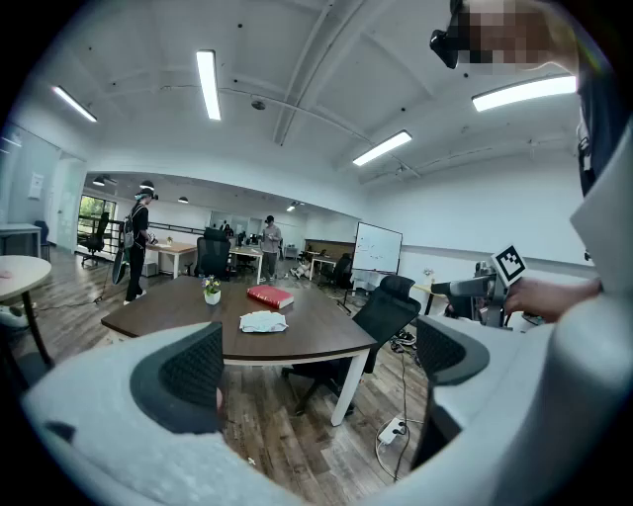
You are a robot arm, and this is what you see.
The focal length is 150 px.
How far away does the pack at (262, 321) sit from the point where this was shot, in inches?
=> about 23.9 inches
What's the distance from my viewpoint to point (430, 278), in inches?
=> about 95.2 inches
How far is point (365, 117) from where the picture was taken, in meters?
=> about 2.023 meters
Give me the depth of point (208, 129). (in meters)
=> about 2.359 meters
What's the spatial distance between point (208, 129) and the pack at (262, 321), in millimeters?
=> about 4205 millimeters
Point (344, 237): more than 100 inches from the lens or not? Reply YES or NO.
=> YES
